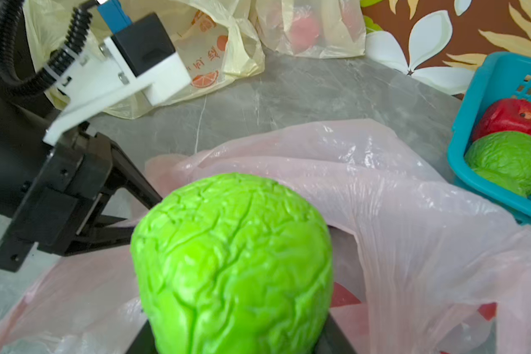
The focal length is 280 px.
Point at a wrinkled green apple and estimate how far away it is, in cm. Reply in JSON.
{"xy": [232, 282], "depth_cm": 6.6}
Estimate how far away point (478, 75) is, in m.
0.348
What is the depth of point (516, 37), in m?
0.426
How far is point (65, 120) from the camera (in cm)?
16.0
